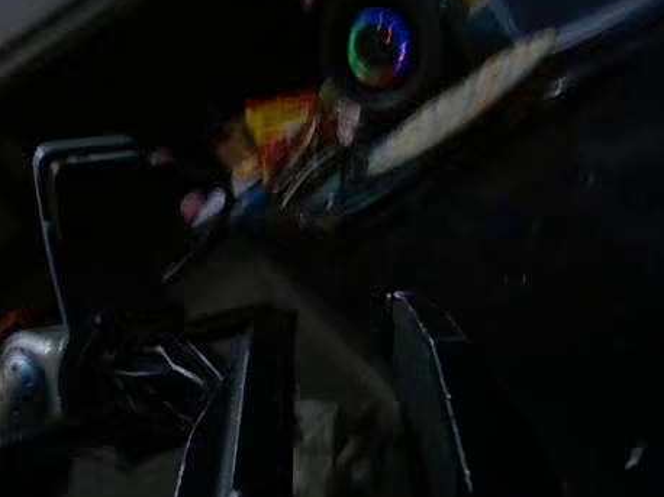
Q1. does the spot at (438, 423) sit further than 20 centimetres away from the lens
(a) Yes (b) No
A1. (b) No

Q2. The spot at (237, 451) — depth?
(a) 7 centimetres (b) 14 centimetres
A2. (a) 7 centimetres

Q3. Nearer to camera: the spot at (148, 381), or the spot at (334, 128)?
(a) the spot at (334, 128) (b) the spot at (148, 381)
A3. (b) the spot at (148, 381)

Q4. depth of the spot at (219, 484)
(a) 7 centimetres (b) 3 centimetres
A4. (a) 7 centimetres

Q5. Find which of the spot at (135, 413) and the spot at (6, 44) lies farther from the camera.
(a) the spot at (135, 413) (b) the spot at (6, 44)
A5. (b) the spot at (6, 44)

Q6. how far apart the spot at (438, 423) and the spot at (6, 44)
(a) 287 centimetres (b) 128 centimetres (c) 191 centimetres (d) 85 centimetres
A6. (b) 128 centimetres

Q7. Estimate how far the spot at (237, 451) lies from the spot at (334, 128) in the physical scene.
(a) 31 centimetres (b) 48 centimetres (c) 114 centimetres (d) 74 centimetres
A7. (d) 74 centimetres

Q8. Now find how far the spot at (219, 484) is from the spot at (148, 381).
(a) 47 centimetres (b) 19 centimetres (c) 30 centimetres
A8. (b) 19 centimetres

